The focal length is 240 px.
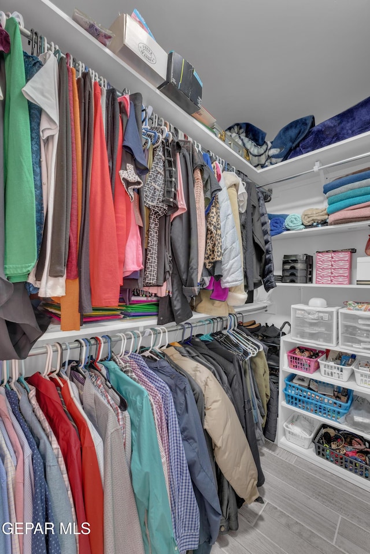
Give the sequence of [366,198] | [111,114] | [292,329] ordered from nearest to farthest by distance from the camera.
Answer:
[111,114], [366,198], [292,329]

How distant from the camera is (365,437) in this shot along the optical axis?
1.57m

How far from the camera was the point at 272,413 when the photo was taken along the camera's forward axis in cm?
193

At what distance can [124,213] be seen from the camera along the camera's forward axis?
85 centimetres

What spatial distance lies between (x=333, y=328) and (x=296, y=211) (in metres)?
1.16

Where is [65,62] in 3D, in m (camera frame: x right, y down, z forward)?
(-0.38, -0.68, 0.76)

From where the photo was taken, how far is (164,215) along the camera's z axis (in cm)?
108

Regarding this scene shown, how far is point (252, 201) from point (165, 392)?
4.16 ft

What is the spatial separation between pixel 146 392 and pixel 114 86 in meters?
1.39

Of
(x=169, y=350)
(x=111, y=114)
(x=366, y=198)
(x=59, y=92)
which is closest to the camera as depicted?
(x=59, y=92)

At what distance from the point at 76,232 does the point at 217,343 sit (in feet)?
3.49

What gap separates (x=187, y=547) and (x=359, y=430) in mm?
1330

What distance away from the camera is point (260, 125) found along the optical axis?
2.21m

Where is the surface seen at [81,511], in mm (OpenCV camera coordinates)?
(-303, 690, 706)

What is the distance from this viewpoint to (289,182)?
230 centimetres

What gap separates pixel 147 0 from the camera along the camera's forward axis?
4.06 feet

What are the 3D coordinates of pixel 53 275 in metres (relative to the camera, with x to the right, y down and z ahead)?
(-0.36, 0.00, 0.67)

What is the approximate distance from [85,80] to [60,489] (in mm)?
1271

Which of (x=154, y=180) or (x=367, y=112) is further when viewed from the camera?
(x=367, y=112)

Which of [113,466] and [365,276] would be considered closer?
[113,466]

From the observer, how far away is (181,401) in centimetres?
101

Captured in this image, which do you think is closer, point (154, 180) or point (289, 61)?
point (154, 180)

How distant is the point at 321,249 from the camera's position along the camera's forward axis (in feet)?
7.02
